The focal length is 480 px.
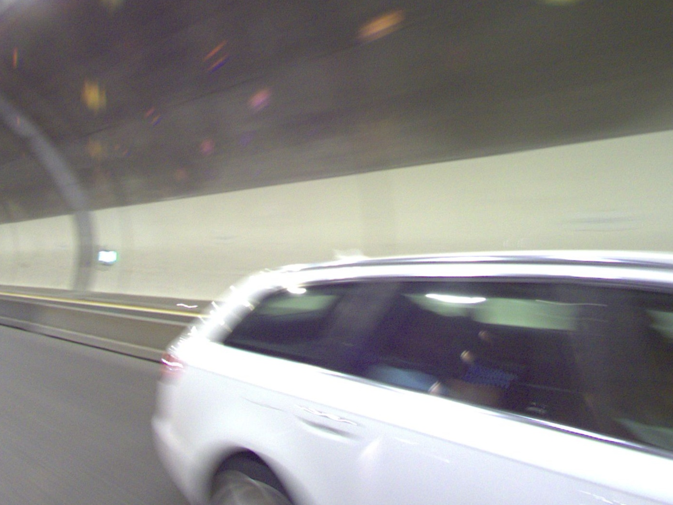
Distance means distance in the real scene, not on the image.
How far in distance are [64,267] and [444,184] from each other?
1624 centimetres

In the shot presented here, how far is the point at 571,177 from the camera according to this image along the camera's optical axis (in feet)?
27.5

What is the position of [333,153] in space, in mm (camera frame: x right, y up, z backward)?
(-95, 2112, -10604)

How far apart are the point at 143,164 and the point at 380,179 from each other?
797cm

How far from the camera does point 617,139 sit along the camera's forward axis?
7887mm

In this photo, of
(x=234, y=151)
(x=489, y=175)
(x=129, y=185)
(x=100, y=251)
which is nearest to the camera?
(x=489, y=175)

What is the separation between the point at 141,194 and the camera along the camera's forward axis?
15.0 m

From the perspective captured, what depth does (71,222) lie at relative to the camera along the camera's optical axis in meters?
18.1

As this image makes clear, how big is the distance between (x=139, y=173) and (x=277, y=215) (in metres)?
5.51

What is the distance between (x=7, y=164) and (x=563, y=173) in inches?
794

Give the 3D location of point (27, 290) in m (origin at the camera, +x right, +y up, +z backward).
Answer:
(-12.67, -1.51, -18.42)

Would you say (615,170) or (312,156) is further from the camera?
(312,156)

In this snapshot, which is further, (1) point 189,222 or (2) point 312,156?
(1) point 189,222

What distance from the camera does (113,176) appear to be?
1533 cm

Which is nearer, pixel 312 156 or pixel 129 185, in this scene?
pixel 312 156

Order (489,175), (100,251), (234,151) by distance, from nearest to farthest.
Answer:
(489,175)
(234,151)
(100,251)

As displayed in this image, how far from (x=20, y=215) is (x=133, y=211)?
9.41 m

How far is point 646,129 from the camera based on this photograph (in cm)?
766

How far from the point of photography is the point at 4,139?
55.8ft

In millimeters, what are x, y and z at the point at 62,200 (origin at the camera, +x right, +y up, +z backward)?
(-10921, 1993, -17987)

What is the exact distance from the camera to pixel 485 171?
9.08 m

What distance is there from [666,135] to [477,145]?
2.67 metres

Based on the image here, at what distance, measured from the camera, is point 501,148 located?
882 centimetres
